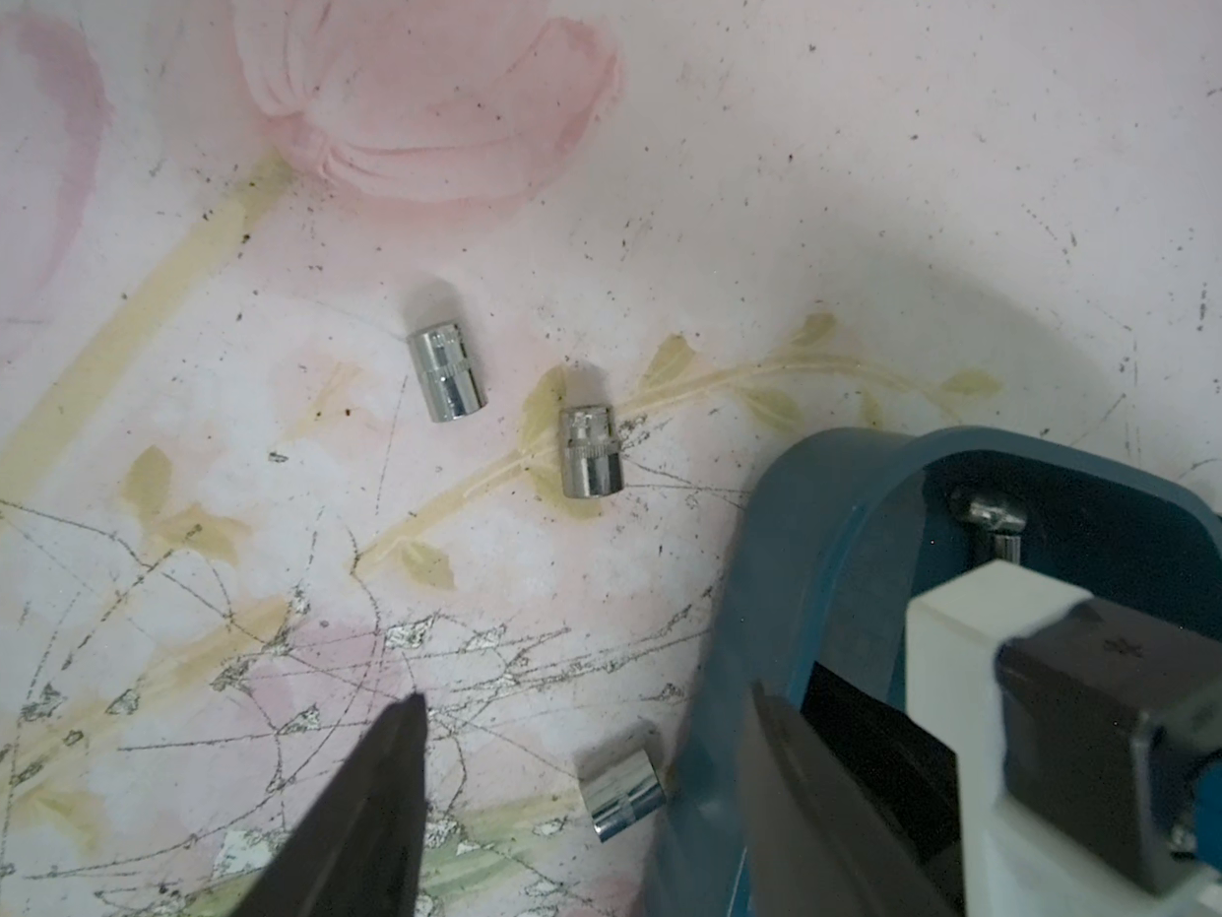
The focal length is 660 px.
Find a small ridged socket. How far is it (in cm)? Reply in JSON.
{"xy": [445, 373], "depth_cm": 19.1}
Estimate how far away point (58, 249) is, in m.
0.177
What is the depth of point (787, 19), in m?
0.228
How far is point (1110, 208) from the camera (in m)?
0.274
